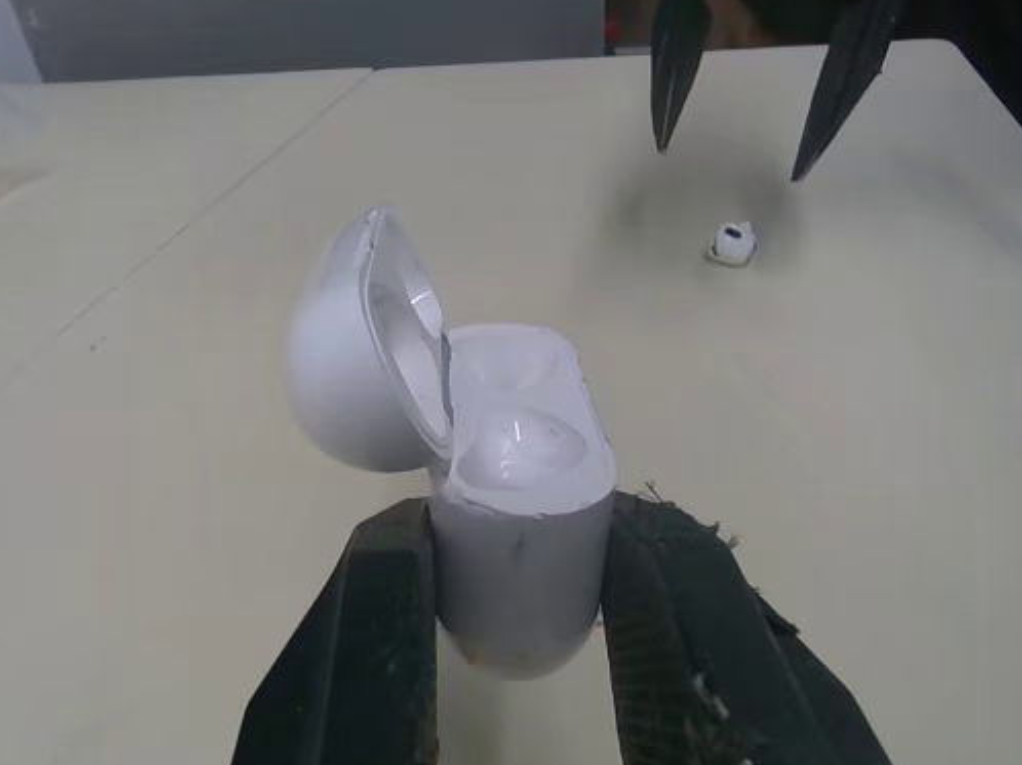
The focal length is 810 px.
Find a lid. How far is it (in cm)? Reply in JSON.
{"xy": [366, 347], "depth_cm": 8.3}
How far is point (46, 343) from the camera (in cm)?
32.0
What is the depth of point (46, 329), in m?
0.329
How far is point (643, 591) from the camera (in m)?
0.075
